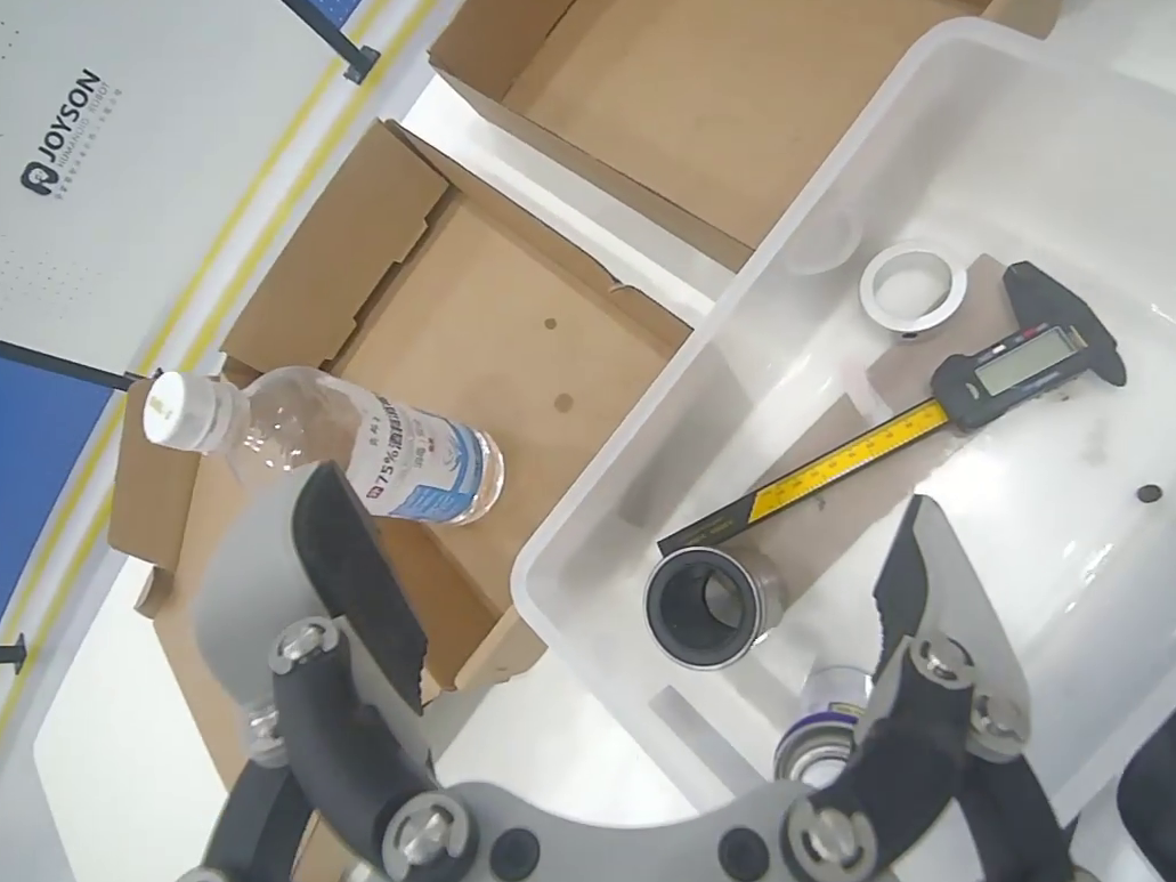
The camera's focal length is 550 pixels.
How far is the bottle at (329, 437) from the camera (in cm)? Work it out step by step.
Physical size: about 18.3 cm
Edge pixels: (148, 397), (504, 477)
Apparent size = sqrt((504 - 148)^2 + (477 - 397)^2) = 365 px
Depth = focal length * physical size / apparent size = 550 * 18.3 / 365 = 27.6 cm
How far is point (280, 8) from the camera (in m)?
1.680
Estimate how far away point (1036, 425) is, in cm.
25.1
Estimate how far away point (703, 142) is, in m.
0.345
